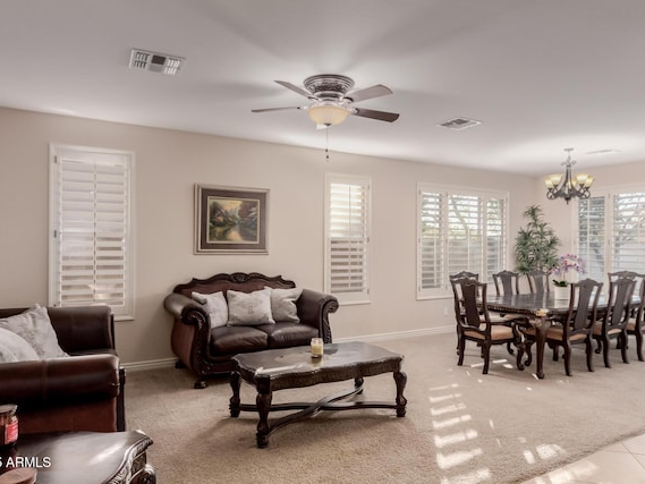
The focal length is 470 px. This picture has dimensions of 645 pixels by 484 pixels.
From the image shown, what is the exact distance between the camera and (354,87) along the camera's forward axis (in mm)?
3712

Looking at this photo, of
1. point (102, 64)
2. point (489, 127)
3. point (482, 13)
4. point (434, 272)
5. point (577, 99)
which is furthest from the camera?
point (434, 272)

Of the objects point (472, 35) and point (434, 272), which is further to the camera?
point (434, 272)

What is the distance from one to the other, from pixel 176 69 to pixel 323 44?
1169mm

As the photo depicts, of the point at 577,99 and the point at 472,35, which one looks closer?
the point at 472,35

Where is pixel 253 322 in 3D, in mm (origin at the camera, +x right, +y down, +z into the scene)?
(-728, 849, 4960)

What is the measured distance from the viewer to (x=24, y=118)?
15.1 ft

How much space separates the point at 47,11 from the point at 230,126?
2.49 metres

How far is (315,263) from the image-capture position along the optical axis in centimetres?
619

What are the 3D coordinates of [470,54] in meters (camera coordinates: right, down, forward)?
(1.00, -1.26, 3.13)

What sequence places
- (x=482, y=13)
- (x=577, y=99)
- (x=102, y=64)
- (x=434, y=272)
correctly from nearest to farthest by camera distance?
(x=482, y=13)
(x=102, y=64)
(x=577, y=99)
(x=434, y=272)

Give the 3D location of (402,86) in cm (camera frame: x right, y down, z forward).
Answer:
(65, -124, 374)

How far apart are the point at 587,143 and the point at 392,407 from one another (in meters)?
4.19

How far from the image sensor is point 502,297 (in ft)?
19.3

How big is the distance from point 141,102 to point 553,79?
3.49 m

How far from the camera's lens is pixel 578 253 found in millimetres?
7658

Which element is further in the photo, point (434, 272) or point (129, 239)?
point (434, 272)

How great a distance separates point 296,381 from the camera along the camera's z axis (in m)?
3.20

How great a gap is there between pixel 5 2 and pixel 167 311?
332cm

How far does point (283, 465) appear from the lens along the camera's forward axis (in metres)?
2.87

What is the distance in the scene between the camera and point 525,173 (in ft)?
26.4

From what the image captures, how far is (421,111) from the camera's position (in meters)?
4.44

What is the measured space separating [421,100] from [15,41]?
3013 mm
